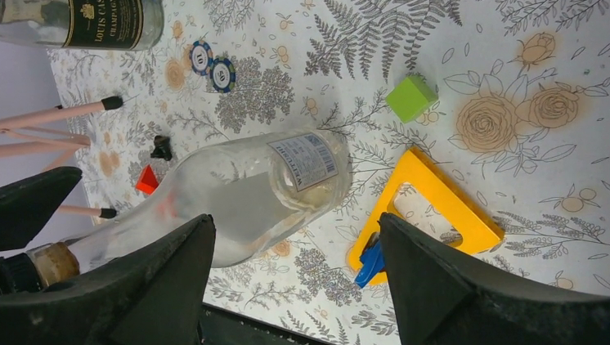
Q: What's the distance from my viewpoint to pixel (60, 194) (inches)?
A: That's 7.8 in.
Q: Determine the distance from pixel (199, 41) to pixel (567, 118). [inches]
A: I'd say 14.3 in.
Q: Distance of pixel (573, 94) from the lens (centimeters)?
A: Depth: 22.6 cm.
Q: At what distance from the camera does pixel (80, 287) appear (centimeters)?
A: I'd estimate 7.0 cm.
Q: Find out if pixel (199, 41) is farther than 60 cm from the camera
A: no
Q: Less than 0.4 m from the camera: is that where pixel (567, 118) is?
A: yes
